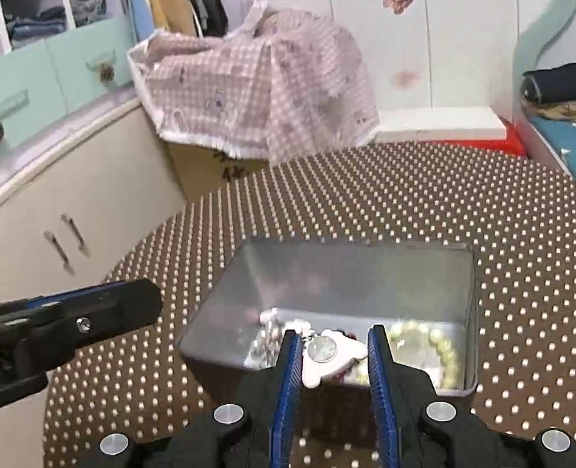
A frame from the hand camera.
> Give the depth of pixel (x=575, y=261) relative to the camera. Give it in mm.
In camera coordinates, pixel (x=575, y=261) has a depth of 241 mm.
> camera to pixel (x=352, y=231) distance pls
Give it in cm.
Relative to the camera, pixel (x=352, y=231) sits at a depth of 34.6 cm.
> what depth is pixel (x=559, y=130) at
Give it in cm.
The camera sees pixel (x=559, y=130) at a depth of 105.4 cm.
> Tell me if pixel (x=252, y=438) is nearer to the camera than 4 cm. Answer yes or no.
no
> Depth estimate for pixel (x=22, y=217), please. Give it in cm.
From the viewpoint of this photo, pixel (x=22, y=217) is 68.9 cm away.
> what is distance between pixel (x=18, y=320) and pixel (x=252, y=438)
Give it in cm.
The actual distance between pixel (x=18, y=320) and pixel (x=252, y=438) is close to 6.6 cm.
